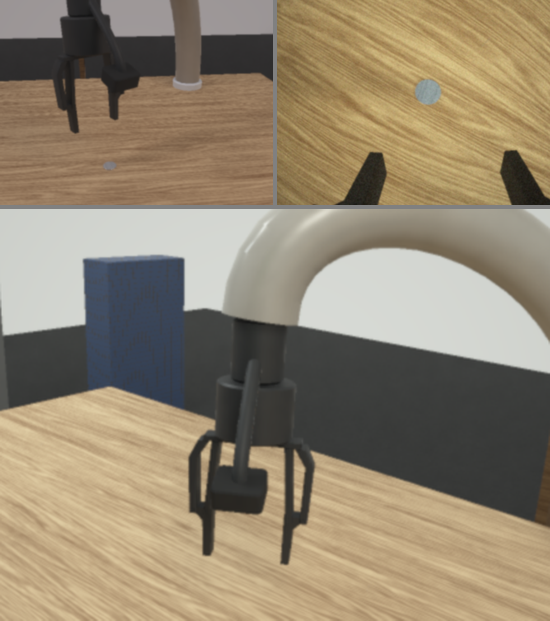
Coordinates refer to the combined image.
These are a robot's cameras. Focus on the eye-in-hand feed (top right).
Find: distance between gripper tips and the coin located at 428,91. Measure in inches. The gap from the gripper tips to the coin located at 428,91 is around 3.3 in.
